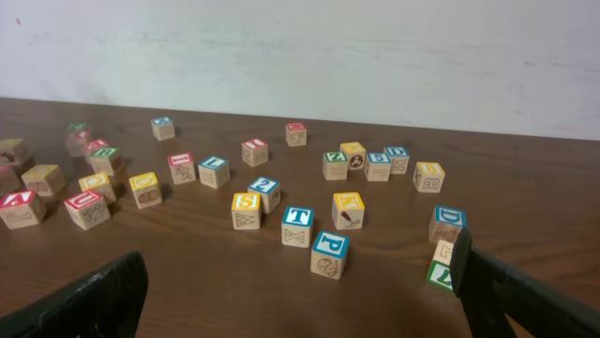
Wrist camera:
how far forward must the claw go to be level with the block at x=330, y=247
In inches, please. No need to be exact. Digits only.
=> 6
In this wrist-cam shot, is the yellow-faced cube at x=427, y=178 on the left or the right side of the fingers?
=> right
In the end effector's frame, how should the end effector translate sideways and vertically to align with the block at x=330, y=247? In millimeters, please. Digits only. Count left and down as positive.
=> (-30, 112)
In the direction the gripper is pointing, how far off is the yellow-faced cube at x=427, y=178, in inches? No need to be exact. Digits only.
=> 11
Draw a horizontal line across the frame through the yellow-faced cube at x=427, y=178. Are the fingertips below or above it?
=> below
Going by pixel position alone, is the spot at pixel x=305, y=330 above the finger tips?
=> no
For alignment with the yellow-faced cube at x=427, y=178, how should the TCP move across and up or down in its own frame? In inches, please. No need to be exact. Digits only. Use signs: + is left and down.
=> (-7, 4)
